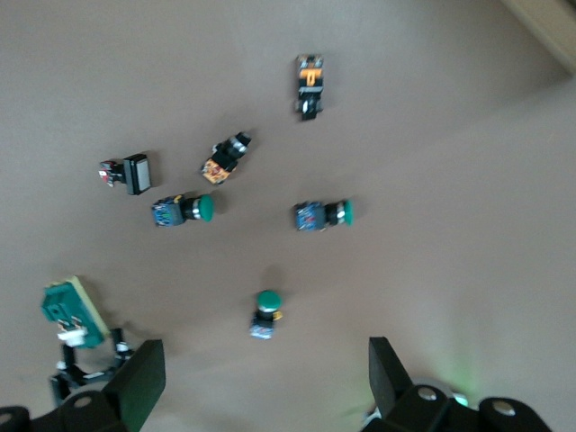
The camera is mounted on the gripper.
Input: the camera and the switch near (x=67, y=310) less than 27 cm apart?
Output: no
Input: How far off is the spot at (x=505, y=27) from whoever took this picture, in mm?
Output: 423 mm
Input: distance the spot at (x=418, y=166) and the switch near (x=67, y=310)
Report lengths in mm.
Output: 564 mm
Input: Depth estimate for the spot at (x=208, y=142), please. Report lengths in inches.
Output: 18.6 in
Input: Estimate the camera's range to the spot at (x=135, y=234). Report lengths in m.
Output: 0.525 m
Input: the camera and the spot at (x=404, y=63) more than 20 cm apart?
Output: yes
